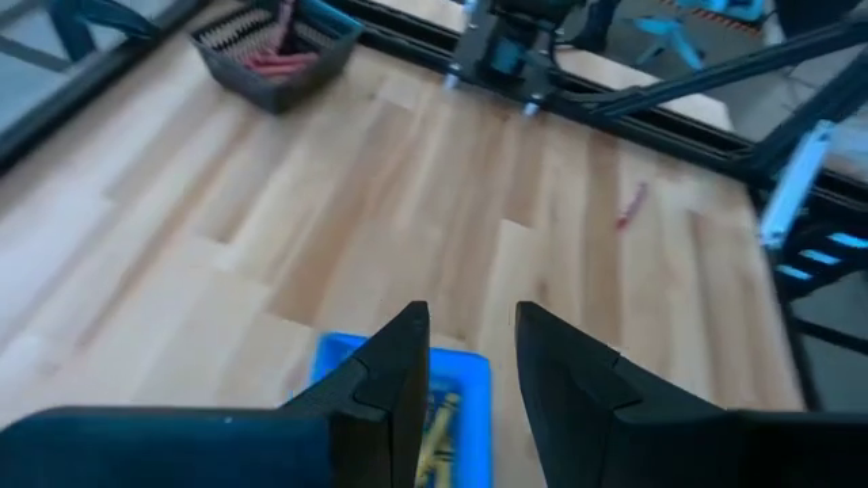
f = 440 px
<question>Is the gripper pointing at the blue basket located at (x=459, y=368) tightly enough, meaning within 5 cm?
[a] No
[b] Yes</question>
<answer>a</answer>
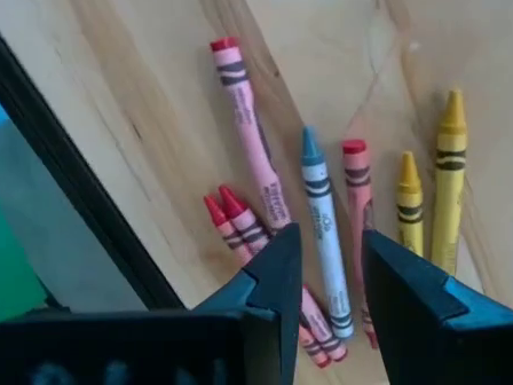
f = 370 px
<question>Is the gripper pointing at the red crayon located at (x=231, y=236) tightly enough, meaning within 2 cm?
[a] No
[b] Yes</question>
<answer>a</answer>
